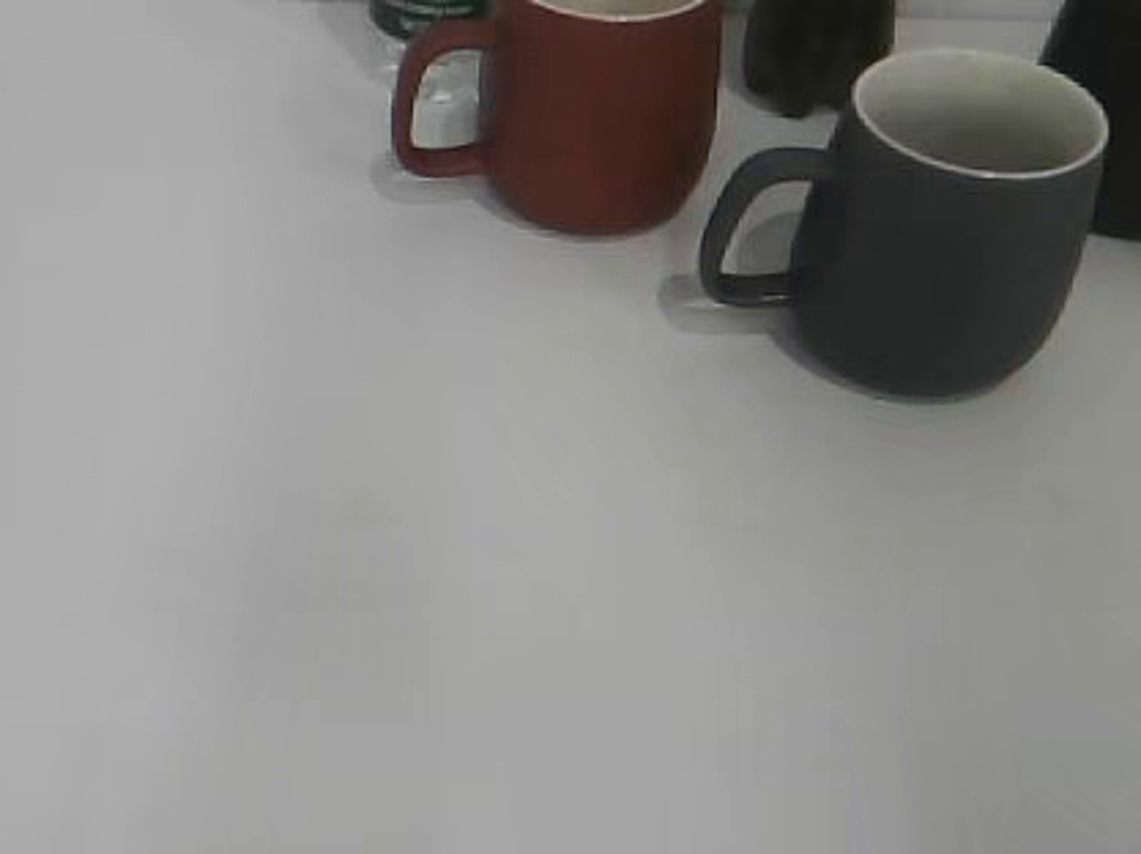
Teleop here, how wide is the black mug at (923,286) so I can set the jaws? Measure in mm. 96 millimeters
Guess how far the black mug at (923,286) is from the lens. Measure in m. 0.420 meters
